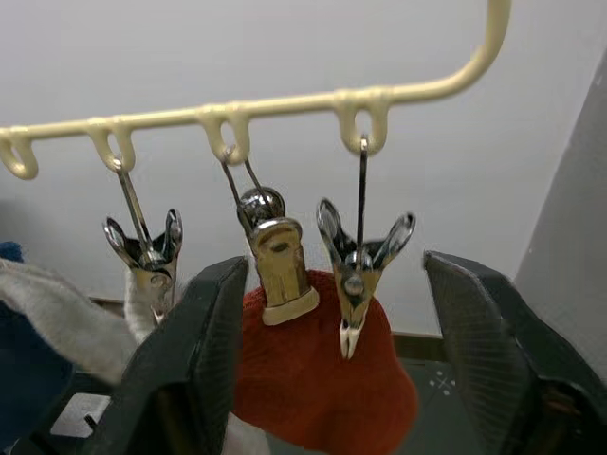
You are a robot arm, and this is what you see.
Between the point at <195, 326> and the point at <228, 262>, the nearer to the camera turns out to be the point at <195, 326>.
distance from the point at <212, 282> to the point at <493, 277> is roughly 6.2 cm
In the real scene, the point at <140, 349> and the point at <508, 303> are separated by 7.2 cm, point to point.
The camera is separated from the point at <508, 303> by 7.4 cm.
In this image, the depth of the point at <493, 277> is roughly 8.1 cm.
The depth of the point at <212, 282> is 8.3 cm.
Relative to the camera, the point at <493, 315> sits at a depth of 7.3 cm.
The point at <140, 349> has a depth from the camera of 6.7 cm.
